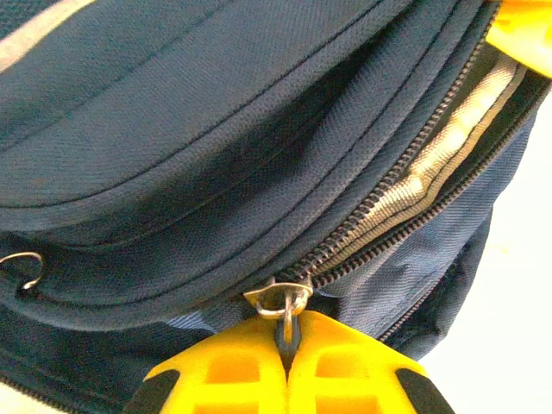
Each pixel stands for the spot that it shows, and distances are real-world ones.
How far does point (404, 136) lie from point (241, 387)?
0.062 metres

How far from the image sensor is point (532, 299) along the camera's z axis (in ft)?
0.880

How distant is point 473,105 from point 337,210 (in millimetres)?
55

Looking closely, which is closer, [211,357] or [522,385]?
[211,357]

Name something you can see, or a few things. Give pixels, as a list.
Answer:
- small metal ring (21,267)

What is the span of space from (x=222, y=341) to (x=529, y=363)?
0.288 meters

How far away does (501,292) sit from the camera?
0.851 ft

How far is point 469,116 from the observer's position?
0.096m

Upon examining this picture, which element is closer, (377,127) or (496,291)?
(377,127)

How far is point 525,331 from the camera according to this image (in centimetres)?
26.1

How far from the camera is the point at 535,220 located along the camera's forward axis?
11.15 inches

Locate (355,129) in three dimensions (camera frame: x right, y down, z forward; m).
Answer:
(0.017, -0.017, 0.075)

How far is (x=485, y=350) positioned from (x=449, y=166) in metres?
0.213

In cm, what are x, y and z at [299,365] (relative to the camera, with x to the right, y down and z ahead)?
(0.4, 3.0, 6.4)

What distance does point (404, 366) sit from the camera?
0.063 metres

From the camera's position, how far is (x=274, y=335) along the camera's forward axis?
0.251ft

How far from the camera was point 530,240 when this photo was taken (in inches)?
10.94
